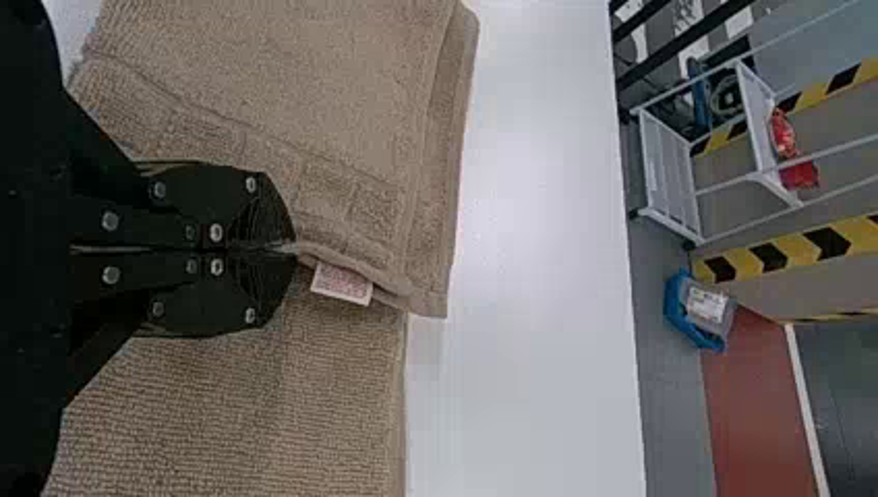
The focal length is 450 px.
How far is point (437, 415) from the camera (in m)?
0.24
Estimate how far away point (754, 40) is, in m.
2.08
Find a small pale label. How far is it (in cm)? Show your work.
Pixel: (340, 284)
Opposite edges: (312, 276), (370, 292)
Size in pixels = sqrt((370 - 312)^2 + (292 - 276)^2) = 60 px
Actual size ≈ 2.8 cm
Depth = focal length * actual size / size in pixels = 450 * 2.8 / 60 = 21.0 cm
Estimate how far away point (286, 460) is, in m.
0.19
